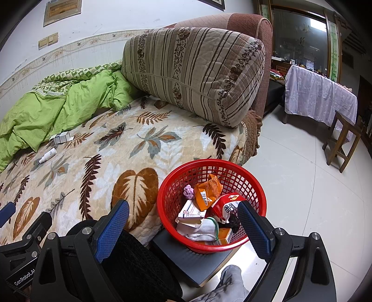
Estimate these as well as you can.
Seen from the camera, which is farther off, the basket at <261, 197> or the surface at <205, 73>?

Between the surface at <205, 73> and the basket at <261, 197>, the one that lies farther from the camera is the surface at <205, 73>.

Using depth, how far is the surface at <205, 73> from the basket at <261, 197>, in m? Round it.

Going straight from the surface at <205, 73> to the basket at <261, 197> covers 0.38 m.

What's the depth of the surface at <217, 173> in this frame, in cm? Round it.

The distance from the camera to the surface at <217, 173> is 34 cm.

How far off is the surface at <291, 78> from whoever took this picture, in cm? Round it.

In camera coordinates, the surface at <291, 78> has a depth of 104 cm.

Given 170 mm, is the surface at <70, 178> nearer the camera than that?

no

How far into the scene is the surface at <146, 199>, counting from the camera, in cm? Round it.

The z-distance from the camera to the surface at <146, 199> is 29 cm.

